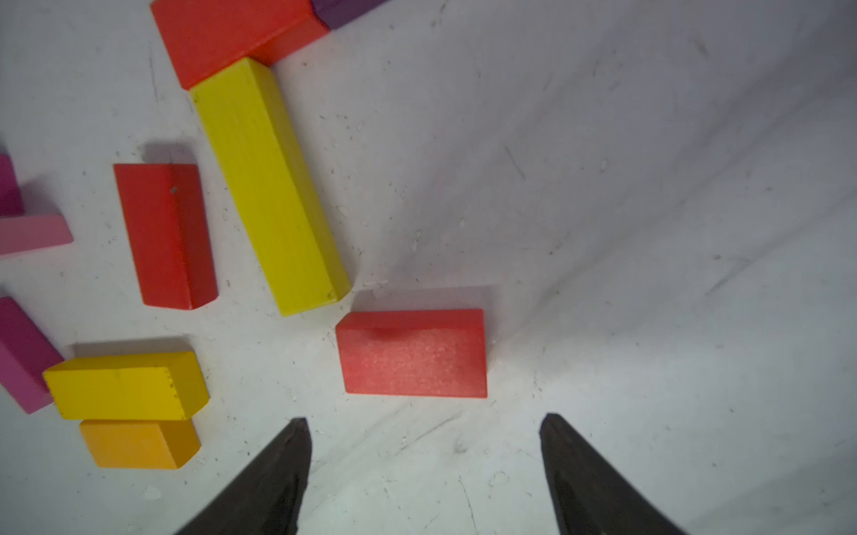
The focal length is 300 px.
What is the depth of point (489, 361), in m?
0.132
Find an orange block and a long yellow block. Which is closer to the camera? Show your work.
Orange block: at (123, 442), depth ≈ 16.6 cm
Long yellow block: at (236, 99), depth ≈ 11.1 cm
Comparison: 11.1 < 16.6
Closer to the camera: long yellow block
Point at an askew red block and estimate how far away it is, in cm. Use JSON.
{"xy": [212, 32], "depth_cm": 10.6}
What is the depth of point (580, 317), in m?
0.120
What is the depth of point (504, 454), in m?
0.141
